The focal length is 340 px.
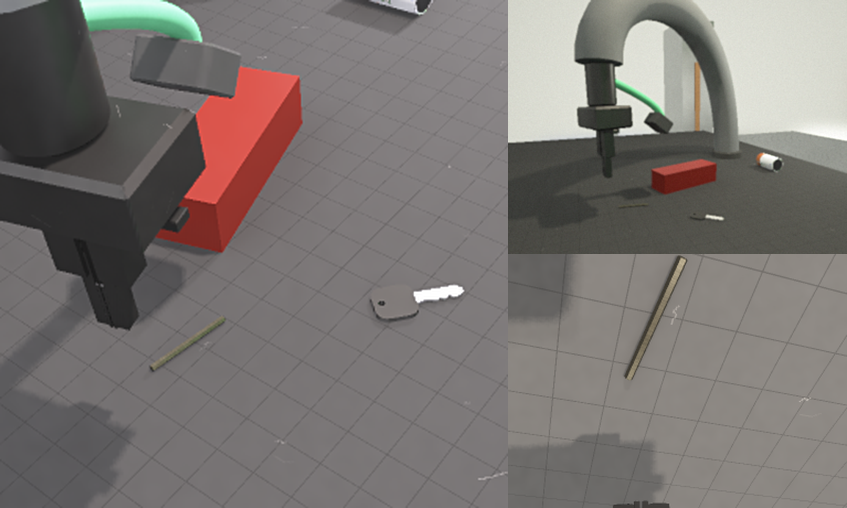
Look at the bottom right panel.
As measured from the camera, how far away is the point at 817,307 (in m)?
0.146

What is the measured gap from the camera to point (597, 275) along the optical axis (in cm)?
12.5

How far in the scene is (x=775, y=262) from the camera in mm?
134

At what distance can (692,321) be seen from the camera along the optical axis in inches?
5.50

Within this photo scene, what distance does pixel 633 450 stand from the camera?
170 mm

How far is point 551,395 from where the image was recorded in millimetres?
146

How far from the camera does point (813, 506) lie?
21.5cm

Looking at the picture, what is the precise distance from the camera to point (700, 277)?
132 mm
